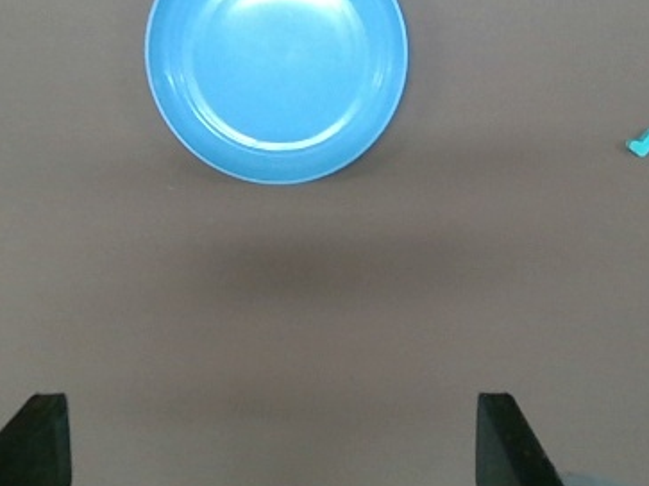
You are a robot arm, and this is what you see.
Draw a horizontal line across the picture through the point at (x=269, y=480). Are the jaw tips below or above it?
above

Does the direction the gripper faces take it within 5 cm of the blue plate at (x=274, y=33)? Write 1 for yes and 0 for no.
0

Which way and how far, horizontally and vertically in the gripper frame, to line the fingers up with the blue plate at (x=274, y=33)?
left: 2.4 cm, then up: 11.7 cm

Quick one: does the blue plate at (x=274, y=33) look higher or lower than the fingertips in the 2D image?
higher

